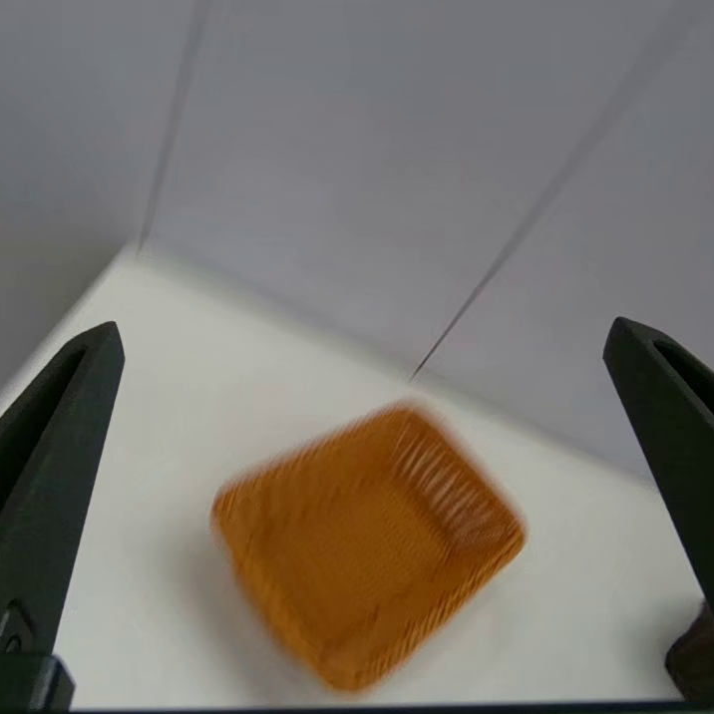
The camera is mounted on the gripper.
The orange basket at (367, 543): how wide? 20.3 cm
How far is the dark brown basket at (695, 663) from where the picture was taken? 69.5 cm
Range to the orange basket at (367, 543)? 67.7 cm
